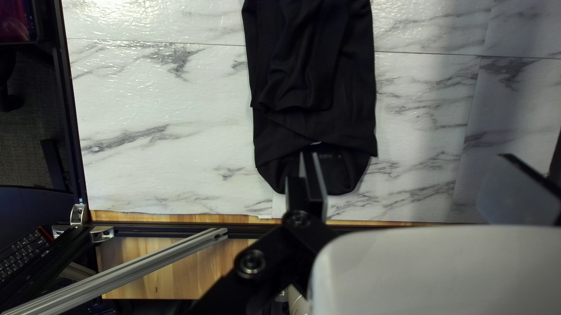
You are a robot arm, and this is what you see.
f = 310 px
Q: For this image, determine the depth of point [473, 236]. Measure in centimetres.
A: Approx. 7.7 centimetres.
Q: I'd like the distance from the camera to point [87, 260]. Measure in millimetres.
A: Approx. 543 millimetres.
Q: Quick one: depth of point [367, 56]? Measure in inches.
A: Approx. 17.8 inches.
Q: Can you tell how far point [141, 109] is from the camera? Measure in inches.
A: Approx. 18.6 inches.
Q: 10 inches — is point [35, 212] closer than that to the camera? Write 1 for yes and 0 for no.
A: 0
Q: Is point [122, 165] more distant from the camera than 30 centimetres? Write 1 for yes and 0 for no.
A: 1
